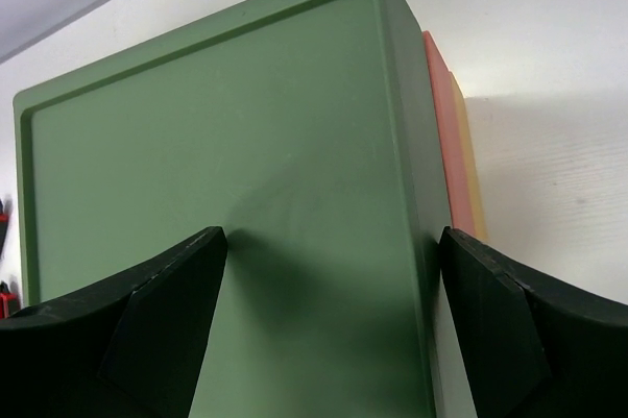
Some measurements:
1. Is the green drawer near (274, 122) less than 3 in away from the gripper tips or not?
A: No
B: Yes
B: Yes
